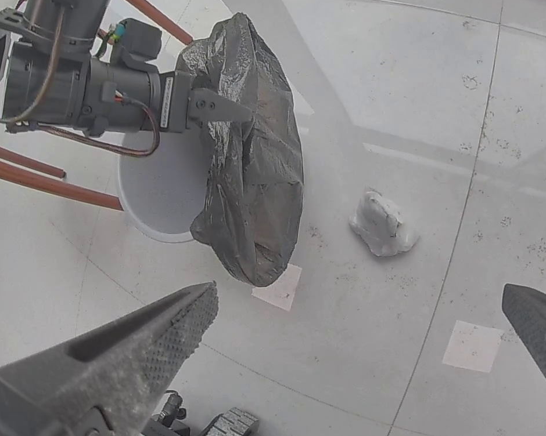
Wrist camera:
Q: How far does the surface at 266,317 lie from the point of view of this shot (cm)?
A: It's roughly 57.7 cm from the lens.
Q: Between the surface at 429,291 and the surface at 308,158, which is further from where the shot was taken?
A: The surface at 308,158, it's more distant.
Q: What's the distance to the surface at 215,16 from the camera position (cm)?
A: Approximately 67.5 cm.
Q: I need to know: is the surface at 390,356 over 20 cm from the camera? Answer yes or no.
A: yes
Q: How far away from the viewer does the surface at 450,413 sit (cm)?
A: 43.5 cm or so.
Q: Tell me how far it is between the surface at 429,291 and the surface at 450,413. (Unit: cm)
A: It's about 23.0 cm.
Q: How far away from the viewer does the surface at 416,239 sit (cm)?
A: Roughly 45.2 cm.
